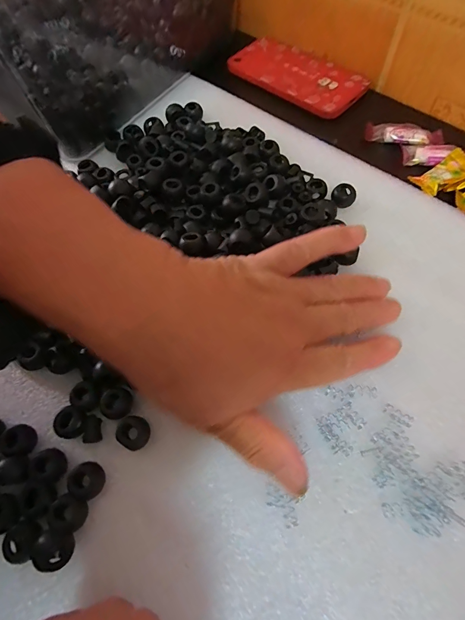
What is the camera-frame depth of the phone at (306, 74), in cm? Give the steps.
Opposite edges: (238, 51), (355, 102)
True span parallel to the image plane ~ 12.9 cm
Span in the image = sqrt((355 - 238)**2 + (102 - 51)**2) = 128 px
Focal length ~ 340 px
Distance from the camera = focal length * true span / span in the image = 340 * 12.9 / 128 = 34.3 cm
